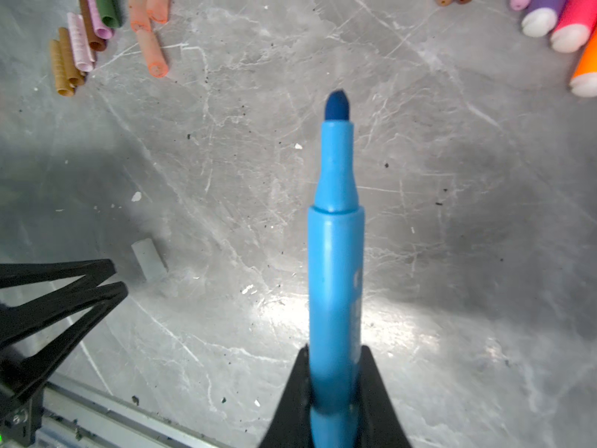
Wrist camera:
Please tell me whether point [556, 333] or point [53, 162] is farther from the camera. The more distant is point [53, 162].
Camera-wise, point [453, 215] or point [326, 379], which is closer? Point [326, 379] is closest.
please estimate depth for point [255, 405] The depth is 21.2 centimetres.
Determine whether point [427, 169] or point [166, 335] is closer to the camera. It looks like point [427, 169] is nearer.
Estimate the real-world distance between point [326, 379] and point [556, 333]. Around 14.9 centimetres, point to point.
